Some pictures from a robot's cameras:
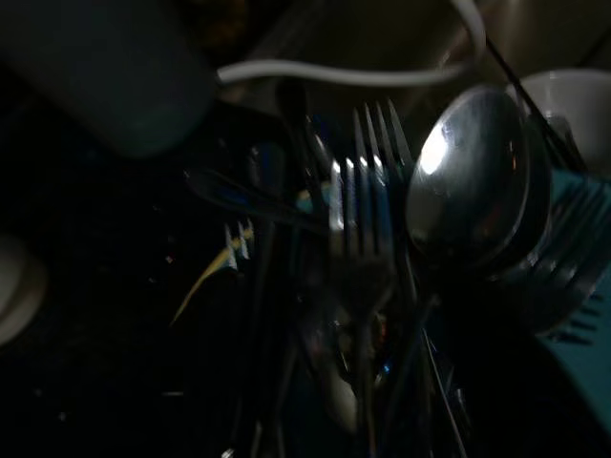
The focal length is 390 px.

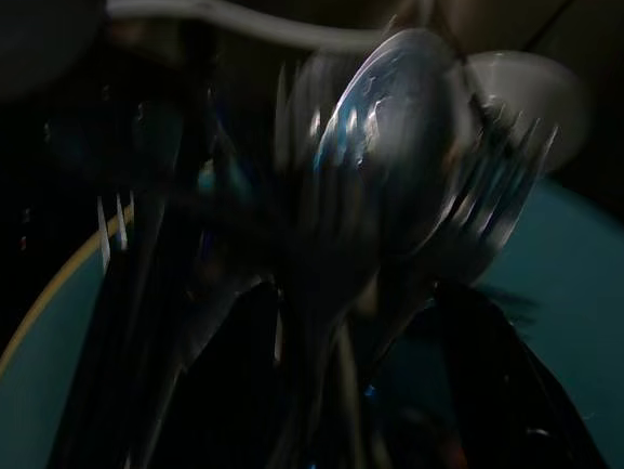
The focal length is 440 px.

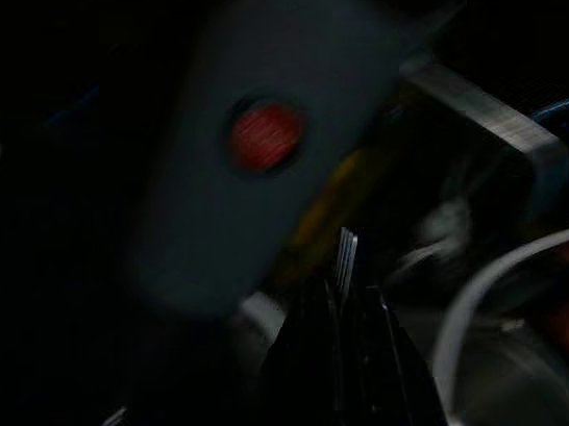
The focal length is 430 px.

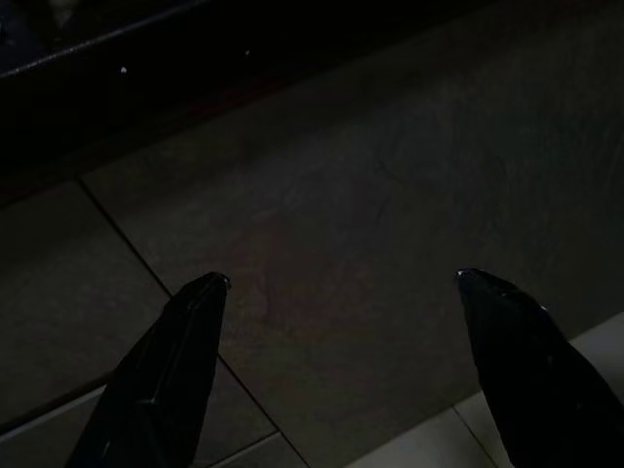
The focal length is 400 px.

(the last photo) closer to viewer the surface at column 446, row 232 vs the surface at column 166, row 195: the surface at column 166, row 195
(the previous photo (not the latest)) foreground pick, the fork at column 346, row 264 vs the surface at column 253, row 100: the fork at column 346, row 264
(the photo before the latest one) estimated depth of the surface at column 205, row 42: 9 inches
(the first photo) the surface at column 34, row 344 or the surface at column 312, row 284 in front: the surface at column 312, row 284
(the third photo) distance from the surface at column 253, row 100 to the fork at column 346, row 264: 6 inches
